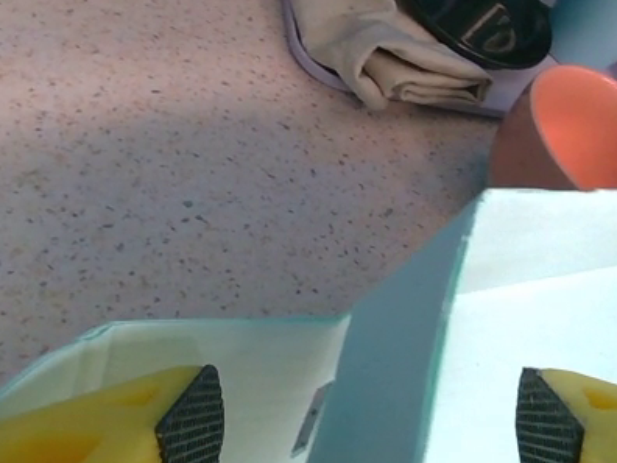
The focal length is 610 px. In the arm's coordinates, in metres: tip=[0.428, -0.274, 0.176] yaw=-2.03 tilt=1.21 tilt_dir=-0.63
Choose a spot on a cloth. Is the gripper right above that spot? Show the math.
Cloth: pixel (356, 33)
Where the gripper would land: (369, 399)
Offset right in the picture ≈ 0.038 m (measured parallel to the ground, though from here the point appears left of the landing spot)
Offset up in the picture ≈ 0.244 m
Picture right, in the arm's axes = (cos(yaw), sin(yaw)) = (cos(-2.03), sin(-2.03)) = (-0.443, -0.896)
Picture up, in the arm's axes = (-sin(yaw), cos(yaw)) = (0.896, -0.443)
Move = offset right × picture right + offset up × picture up = 0.038 × (-0.443, -0.896) + 0.244 × (0.896, -0.443) = (0.202, -0.142) m
Goal = tip + move = (0.428, -0.274) + (0.202, -0.142) = (0.630, -0.416) m
Distance to move = √(0.202² + (-0.142)²) = 0.247 m
Lined up (within 0.02 m)? 0.247 ≥ 0.02, so no
